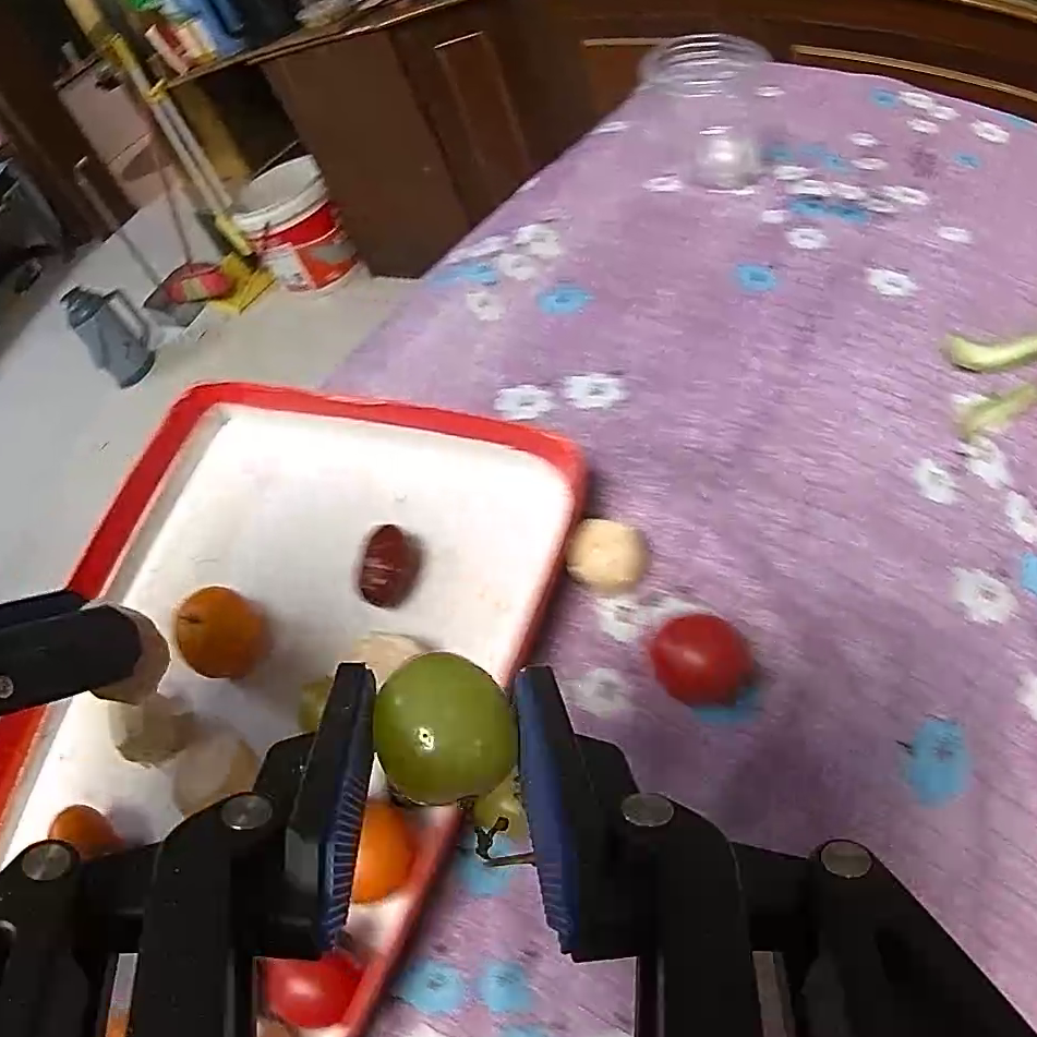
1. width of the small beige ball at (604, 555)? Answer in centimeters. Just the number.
3.0
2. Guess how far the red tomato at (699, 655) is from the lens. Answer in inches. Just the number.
7.7
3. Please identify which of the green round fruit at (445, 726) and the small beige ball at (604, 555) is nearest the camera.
green round fruit
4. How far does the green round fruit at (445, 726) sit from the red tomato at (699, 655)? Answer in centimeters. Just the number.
11.6
